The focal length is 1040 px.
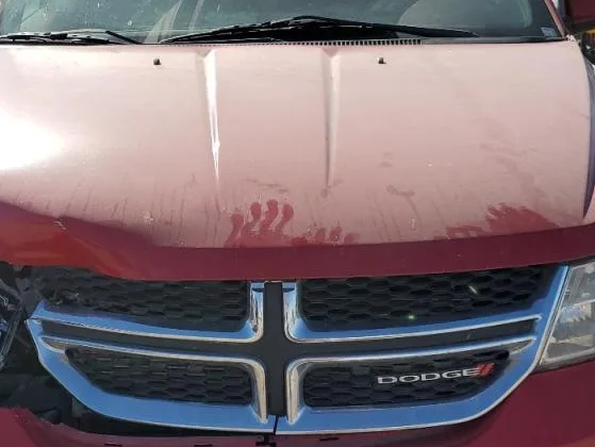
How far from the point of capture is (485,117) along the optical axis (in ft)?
7.60

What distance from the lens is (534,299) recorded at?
6.40ft

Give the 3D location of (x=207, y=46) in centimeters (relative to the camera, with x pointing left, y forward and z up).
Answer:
(25, 281, 48)

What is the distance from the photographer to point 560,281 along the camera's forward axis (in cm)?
196

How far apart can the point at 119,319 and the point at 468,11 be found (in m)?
1.65

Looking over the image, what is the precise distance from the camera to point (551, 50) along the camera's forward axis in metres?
2.86

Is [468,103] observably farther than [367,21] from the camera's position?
No

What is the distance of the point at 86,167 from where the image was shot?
207 centimetres

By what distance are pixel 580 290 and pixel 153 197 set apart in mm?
819

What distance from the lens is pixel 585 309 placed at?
198cm

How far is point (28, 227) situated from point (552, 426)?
3.37 ft

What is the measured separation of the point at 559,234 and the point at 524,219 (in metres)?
0.07

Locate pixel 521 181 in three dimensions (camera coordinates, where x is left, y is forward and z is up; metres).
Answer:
(-0.43, 2.04, 0.08)

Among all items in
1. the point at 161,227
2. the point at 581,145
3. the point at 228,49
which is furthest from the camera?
the point at 228,49

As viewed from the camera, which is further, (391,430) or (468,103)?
(468,103)

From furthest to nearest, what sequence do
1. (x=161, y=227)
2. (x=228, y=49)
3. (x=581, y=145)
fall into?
(x=228, y=49) → (x=581, y=145) → (x=161, y=227)

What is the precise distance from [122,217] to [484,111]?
0.89 m

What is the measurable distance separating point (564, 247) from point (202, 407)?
0.72 m

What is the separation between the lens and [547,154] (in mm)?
2166

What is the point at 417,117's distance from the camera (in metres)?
2.29

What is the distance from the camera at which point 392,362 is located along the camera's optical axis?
6.22 ft

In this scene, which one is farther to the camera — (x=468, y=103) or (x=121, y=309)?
(x=468, y=103)

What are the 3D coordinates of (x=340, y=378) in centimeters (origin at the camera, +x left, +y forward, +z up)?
(-8, 193, -29)
